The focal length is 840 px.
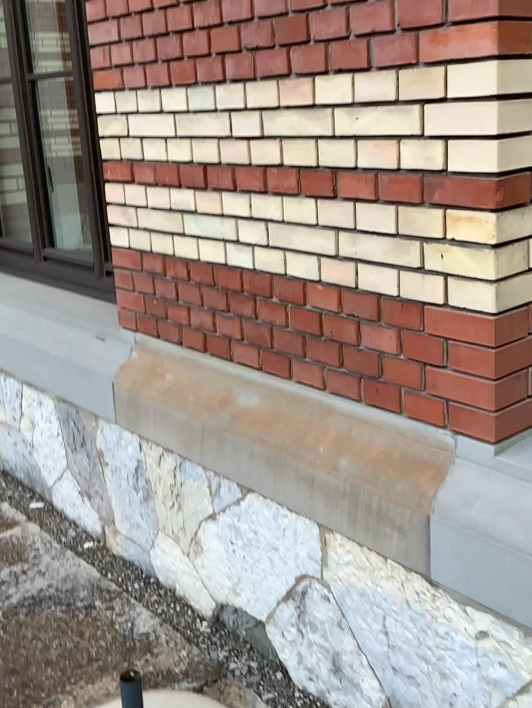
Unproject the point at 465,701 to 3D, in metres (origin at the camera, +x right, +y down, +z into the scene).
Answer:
(0.44, 0.76, 1.88)

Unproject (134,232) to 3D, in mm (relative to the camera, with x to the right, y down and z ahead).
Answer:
(-432, -398, 2733)

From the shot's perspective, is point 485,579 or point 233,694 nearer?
point 485,579

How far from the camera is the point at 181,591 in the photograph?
278cm

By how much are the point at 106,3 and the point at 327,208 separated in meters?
1.11

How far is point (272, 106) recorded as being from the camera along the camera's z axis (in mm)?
2053

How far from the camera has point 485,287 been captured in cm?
170

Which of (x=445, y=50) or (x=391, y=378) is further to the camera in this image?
(x=391, y=378)

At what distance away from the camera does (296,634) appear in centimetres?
233

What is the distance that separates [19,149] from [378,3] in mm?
2873

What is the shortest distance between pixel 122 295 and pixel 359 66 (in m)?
1.38

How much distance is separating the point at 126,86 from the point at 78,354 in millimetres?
1040

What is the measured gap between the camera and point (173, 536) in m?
2.72

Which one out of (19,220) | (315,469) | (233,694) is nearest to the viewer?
(315,469)

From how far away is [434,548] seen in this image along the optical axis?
1809 mm

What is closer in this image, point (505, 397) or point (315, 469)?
point (505, 397)

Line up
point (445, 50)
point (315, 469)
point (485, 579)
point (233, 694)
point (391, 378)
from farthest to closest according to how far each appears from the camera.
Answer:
point (233, 694) > point (315, 469) > point (391, 378) > point (485, 579) > point (445, 50)

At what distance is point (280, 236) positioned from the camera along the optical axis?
214 centimetres

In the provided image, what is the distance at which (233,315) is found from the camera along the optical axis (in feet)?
7.86

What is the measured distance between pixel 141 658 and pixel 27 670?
0.33m

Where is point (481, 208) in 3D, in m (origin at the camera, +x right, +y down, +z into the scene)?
(0.43, -0.29, 1.65)

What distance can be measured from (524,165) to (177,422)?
1.33 metres

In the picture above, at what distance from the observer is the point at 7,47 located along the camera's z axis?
4.05m
